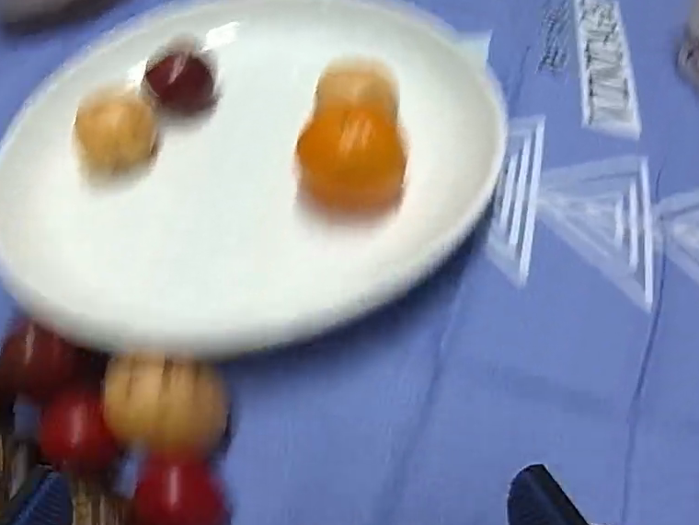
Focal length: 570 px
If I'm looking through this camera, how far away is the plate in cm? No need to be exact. 25 centimeters
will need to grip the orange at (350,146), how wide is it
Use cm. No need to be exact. 5 centimeters
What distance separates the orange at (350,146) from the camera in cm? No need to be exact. 22 centimeters
